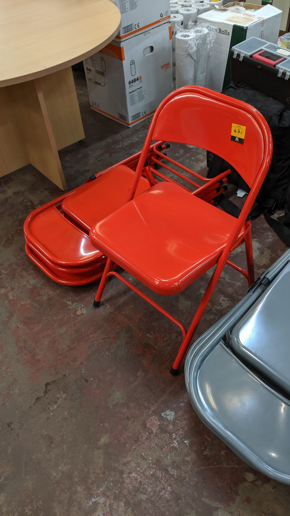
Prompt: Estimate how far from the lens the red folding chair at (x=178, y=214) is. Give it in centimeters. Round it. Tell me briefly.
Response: Roughly 150 centimeters from the viewpoint.

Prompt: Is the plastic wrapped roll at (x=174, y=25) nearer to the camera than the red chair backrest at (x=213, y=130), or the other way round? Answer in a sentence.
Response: That would be the red chair backrest.

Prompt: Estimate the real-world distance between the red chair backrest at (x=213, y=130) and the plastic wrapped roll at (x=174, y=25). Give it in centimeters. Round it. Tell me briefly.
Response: Somewhere around 156 centimeters.

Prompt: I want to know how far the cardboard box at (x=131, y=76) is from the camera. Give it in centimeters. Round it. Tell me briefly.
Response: Maybe 252 centimeters.

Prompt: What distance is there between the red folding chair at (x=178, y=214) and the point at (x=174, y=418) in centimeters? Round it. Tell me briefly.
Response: 63 centimeters or so.

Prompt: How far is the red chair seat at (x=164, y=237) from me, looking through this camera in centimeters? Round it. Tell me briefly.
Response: 144 centimeters from the camera.

